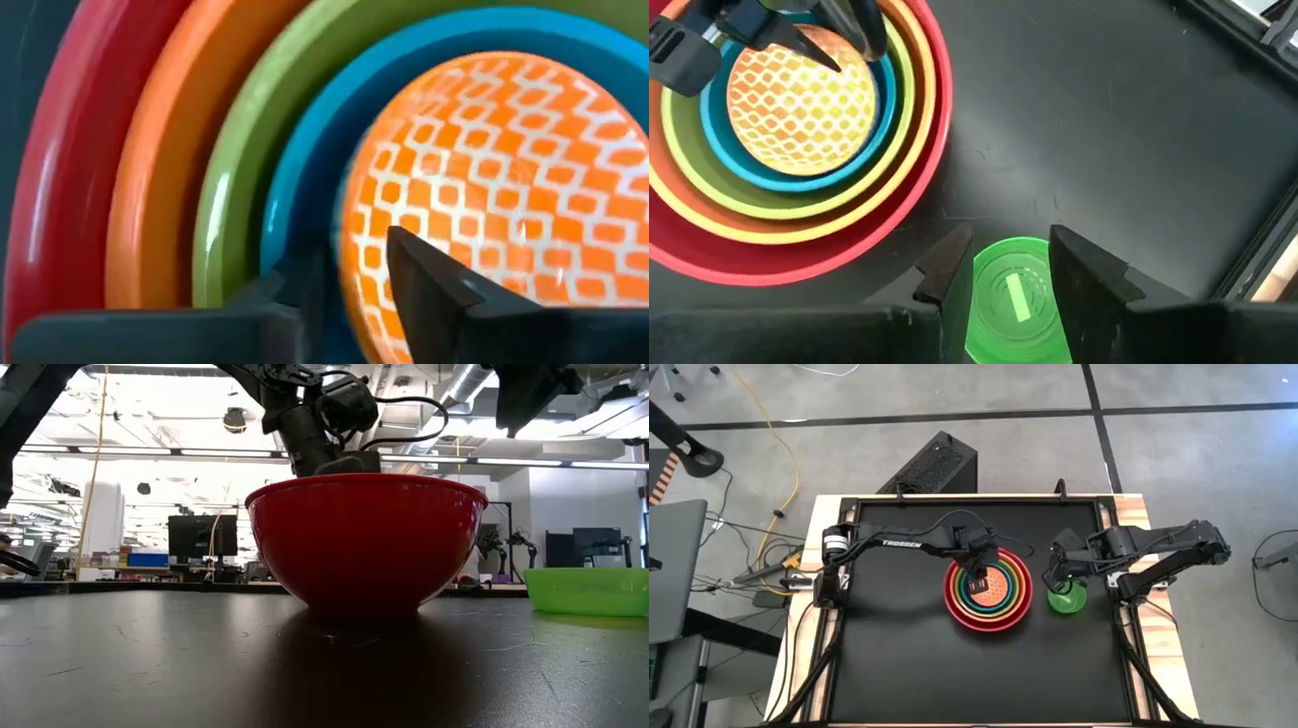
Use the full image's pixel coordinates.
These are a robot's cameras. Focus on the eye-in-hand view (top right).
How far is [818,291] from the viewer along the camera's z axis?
0.318 meters

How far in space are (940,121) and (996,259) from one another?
15.2 cm

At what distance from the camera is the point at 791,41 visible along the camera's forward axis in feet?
0.749

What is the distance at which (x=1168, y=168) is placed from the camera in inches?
12.74

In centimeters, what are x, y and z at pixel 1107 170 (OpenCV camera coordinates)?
(13.2, -1.3, 32.6)

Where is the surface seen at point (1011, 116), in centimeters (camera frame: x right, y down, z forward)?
(3.8, -6.9, 33.9)

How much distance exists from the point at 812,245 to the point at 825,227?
0.024 m

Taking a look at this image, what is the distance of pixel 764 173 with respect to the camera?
26.3 cm

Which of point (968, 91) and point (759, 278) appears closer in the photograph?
point (759, 278)

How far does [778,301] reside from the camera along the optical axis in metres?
0.318

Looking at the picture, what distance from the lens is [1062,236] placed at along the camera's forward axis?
0.306 feet

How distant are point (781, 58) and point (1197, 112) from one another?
0.386 m

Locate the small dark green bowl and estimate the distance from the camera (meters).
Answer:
(1015, 302), 0.315 meters

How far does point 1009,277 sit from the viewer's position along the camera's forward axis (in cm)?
31.9

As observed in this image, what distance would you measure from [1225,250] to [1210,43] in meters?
0.212

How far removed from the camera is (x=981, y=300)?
12.39 inches

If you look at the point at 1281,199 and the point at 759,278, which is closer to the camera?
the point at 759,278

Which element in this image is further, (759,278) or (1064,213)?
(1064,213)

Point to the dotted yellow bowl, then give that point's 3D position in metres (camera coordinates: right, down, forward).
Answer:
[801,96], at (-0.135, -0.068, 0.254)
